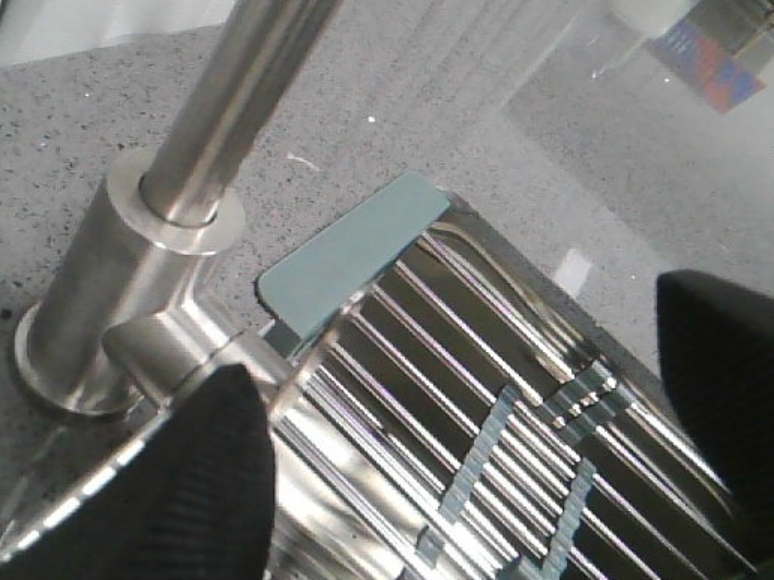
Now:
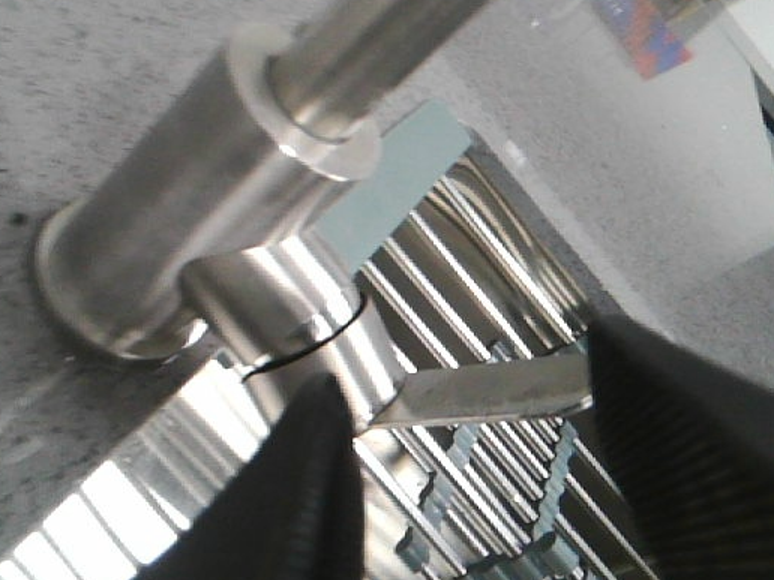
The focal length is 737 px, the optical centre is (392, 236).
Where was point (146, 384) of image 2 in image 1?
[104, 434]
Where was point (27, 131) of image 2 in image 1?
[19, 246]
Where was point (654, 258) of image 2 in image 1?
hidden
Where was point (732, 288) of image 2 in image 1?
out of view
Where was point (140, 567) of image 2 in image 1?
out of view
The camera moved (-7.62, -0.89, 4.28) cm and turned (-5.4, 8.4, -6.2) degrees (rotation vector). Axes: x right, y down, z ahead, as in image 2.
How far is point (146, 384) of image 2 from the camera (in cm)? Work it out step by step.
Match in image 1: (104, 434)
Lens distortion: small
Corrected for the turn = (104, 434) rotated by (5.4, -8.4, 6.2) degrees = (-39, 333)
Shift in x = -39 - 146 = -185 px
Pixels from centre = -39 - 392 = -431 px
Depth = (focal length · move right - pixels from centre · move ahead) / shift = (737 · (-7.62) - (-431) · 4.28) / (-185) = (-5615.94 - (-1844.68)) / (-185) = -3771.26 / (-185) = 20.4 cm
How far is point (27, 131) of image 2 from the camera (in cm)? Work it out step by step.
Match in image 1: (19, 246)
Lens distortion: small
Corrected for the turn = (19, 246) rotated by (5.4, -8.4, 6.2) degrees = (-126, 123)
Shift in x = -126 - 27 = -153 px
Pixels from centre = -126 - 392 = -518 px
Depth = (focal length · move right - pixels from centre · move ahead) / shift = (737 · (-7.62) - (-518) · 4.28) / (-153) = (-5615.94 - (-2217.04)) / (-153) = -3398.9 / (-153) = 22.2 cm
